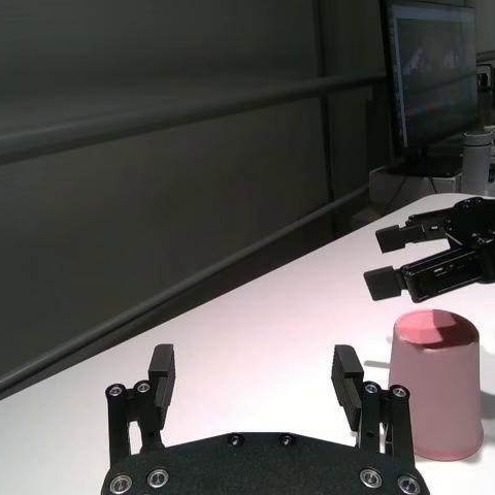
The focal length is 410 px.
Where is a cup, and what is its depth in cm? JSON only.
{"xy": [437, 385], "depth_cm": 25.3}
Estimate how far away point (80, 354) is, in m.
0.869
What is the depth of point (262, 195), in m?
1.263
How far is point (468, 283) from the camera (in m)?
0.226
